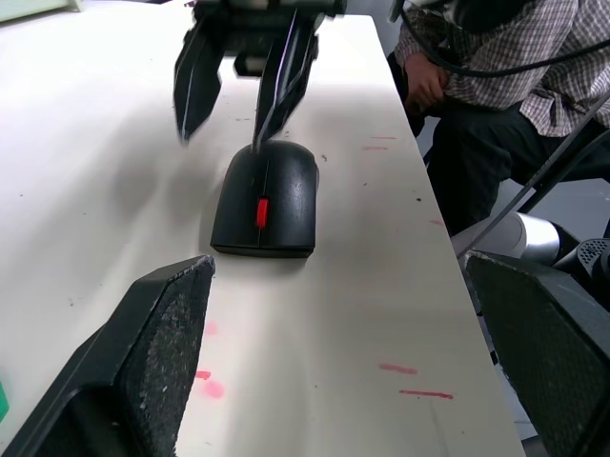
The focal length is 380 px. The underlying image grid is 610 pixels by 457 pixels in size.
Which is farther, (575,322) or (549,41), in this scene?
(549,41)

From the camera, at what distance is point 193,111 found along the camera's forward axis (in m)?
0.178

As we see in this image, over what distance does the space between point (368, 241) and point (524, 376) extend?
0.158 metres

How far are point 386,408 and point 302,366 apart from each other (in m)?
0.039

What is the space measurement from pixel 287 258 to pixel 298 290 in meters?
0.026

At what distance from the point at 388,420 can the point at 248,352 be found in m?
0.066

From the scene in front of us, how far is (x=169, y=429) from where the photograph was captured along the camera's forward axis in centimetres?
6.9

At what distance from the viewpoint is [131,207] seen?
24.2 centimetres

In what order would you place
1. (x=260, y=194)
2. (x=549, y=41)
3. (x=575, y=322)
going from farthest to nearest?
(x=549, y=41) → (x=260, y=194) → (x=575, y=322)

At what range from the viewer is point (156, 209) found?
0.241m

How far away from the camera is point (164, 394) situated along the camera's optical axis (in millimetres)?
68

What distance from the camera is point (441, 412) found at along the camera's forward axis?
153 mm

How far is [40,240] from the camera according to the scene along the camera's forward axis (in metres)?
0.217

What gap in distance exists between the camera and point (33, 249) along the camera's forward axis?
0.692 ft

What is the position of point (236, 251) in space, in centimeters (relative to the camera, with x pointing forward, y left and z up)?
(21.7, 3.9, -1.2)

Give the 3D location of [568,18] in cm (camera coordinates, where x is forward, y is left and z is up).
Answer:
(77.9, -55.6, 45.0)

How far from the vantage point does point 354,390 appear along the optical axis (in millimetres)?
158

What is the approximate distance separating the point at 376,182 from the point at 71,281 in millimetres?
209

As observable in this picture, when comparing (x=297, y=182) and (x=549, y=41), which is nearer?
(x=297, y=182)

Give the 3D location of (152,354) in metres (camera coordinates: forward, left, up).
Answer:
(0.064, 0.026, -0.021)

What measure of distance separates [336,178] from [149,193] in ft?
0.444

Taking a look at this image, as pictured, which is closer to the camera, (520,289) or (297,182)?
(520,289)

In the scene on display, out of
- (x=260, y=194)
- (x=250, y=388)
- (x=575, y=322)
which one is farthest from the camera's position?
(x=260, y=194)
